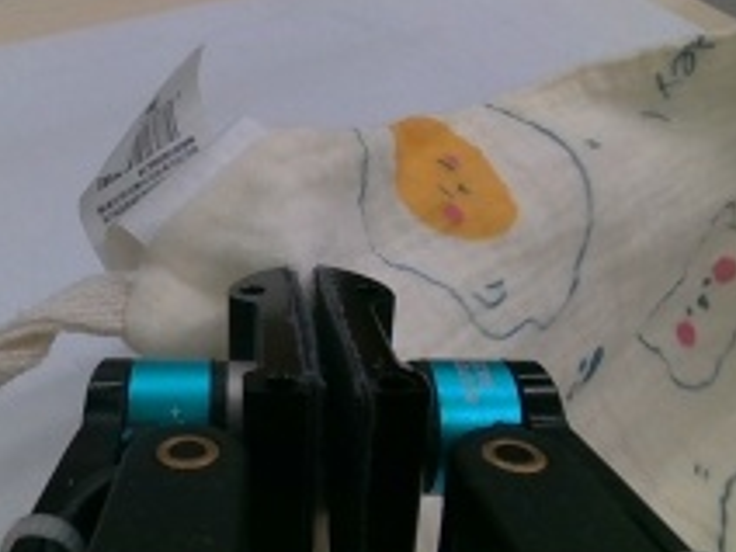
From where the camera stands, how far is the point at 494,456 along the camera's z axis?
7.5 centimetres

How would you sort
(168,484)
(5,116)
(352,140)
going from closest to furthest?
1. (168,484)
2. (352,140)
3. (5,116)

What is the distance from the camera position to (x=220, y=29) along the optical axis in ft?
1.10

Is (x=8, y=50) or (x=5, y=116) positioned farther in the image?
(x=8, y=50)

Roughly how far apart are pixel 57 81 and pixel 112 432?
23.7 cm

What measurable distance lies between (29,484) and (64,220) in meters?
0.09

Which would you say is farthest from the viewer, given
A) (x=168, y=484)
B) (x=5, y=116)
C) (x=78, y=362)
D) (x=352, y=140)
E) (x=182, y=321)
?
(x=5, y=116)

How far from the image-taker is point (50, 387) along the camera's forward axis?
0.602ft

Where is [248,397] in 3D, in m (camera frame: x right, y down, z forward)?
(-0.013, 0.013, 0.078)

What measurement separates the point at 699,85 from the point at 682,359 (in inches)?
3.08

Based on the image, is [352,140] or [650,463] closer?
[352,140]

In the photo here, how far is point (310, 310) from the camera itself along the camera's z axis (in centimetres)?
10.6

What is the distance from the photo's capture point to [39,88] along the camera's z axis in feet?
0.89

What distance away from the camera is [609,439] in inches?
8.48

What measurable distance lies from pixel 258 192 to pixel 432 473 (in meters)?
0.08

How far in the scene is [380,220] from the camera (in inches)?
6.46

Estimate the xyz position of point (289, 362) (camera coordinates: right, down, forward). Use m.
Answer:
(-0.009, 0.010, 0.083)

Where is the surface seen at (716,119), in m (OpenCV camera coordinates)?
(0.097, -0.044, 0.237)

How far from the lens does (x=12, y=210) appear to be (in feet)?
0.73

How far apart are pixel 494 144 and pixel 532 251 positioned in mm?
29

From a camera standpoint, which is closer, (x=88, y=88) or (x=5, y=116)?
(x=5, y=116)

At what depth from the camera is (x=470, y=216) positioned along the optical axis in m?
0.18
